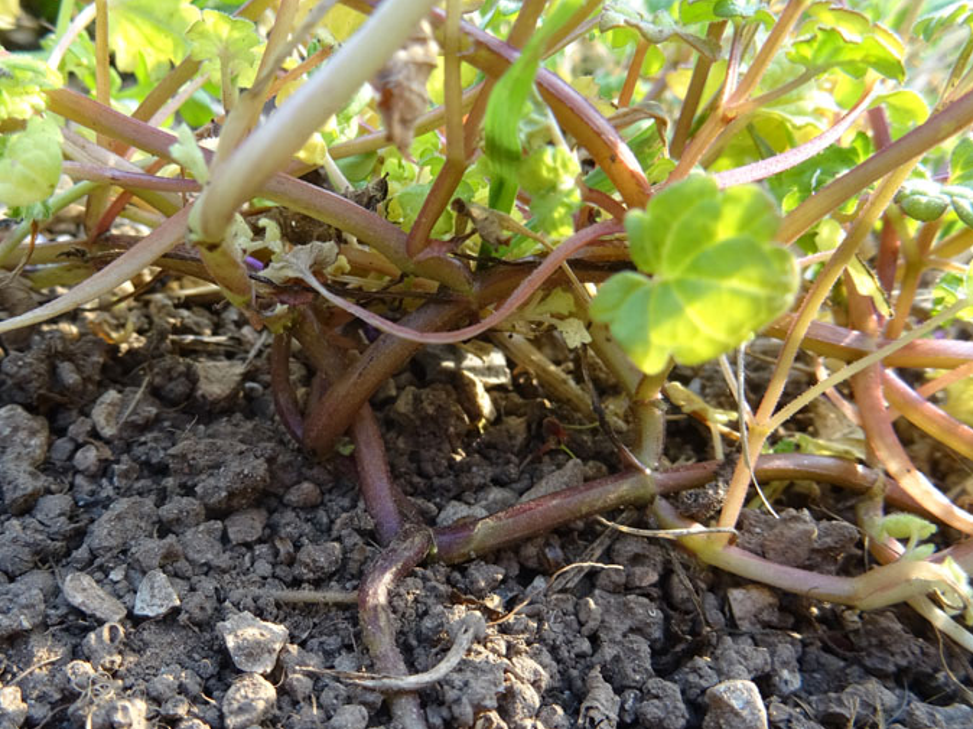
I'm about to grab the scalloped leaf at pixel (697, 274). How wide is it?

Close to 2.6 centimeters.

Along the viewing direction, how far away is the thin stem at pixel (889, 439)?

23.7 centimeters or so.

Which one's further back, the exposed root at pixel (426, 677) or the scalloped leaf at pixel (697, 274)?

Probably the exposed root.

